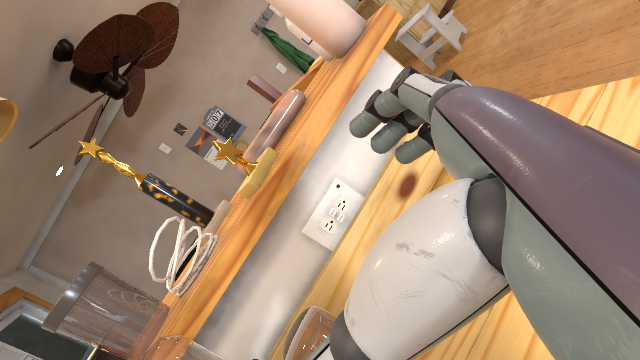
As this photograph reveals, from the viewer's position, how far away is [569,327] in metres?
0.058

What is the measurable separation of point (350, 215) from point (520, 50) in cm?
248.4

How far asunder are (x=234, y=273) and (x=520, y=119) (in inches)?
20.96

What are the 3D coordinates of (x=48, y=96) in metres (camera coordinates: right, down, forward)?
(-1.803, -0.554, 2.426)

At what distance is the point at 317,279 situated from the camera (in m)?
0.632

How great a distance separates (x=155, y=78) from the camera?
152.26 inches

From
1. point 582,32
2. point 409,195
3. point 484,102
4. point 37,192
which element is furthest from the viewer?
point 37,192

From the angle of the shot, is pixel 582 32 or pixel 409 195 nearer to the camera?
pixel 409 195

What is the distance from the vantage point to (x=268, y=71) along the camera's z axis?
4241 millimetres

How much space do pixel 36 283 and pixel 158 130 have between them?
183.8 centimetres

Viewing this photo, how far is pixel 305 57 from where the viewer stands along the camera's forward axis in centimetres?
419.7

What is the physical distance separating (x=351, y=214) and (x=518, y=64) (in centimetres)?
234.3

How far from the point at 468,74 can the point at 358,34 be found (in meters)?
2.653

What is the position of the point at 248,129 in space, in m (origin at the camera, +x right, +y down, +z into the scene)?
(-0.818, -0.578, 4.181)

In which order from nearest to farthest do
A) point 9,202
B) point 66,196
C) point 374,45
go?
point 374,45 < point 9,202 < point 66,196

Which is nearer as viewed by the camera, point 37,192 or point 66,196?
point 37,192

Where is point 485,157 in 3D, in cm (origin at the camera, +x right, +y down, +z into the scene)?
(3.9, -0.5, 8.6)

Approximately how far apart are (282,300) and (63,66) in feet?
8.543

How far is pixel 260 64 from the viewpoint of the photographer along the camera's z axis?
4210mm

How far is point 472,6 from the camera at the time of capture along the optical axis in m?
3.801

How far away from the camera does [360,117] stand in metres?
0.216

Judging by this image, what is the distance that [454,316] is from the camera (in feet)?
0.275

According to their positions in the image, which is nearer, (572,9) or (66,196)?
(572,9)
